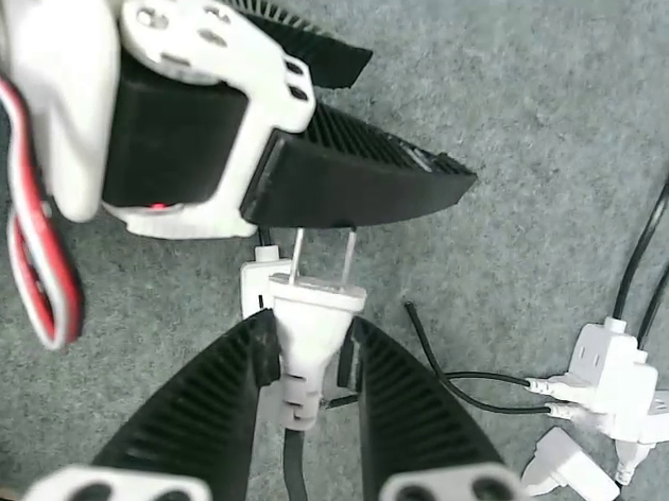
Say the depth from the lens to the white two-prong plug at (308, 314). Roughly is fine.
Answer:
12 centimeters
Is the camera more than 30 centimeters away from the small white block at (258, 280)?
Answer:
No
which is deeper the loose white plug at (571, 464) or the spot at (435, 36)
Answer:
The loose white plug at (571, 464)
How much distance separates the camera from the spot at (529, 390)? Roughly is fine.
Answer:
28 centimeters
